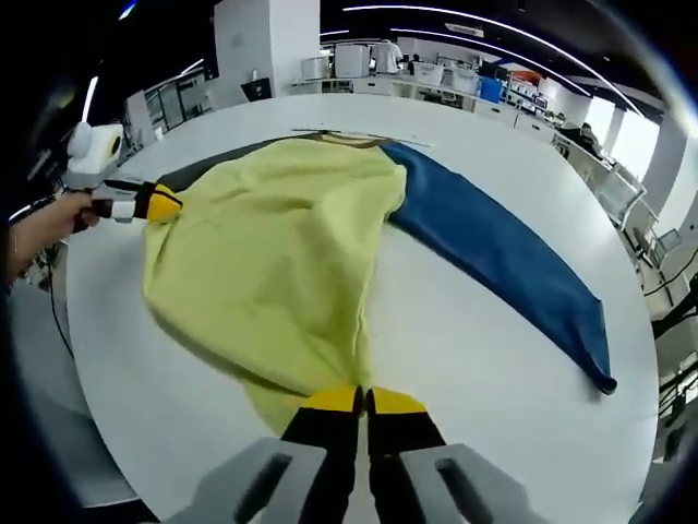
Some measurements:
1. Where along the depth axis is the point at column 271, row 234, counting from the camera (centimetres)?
It's 18.6 centimetres away.
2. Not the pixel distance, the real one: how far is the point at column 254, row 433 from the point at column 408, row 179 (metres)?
Looks like 0.269 metres.
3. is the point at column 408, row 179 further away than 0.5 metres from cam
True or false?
False
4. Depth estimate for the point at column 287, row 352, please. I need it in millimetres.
The point at column 287, row 352 sits about 123 millimetres away.
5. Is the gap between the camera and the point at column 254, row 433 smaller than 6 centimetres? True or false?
False
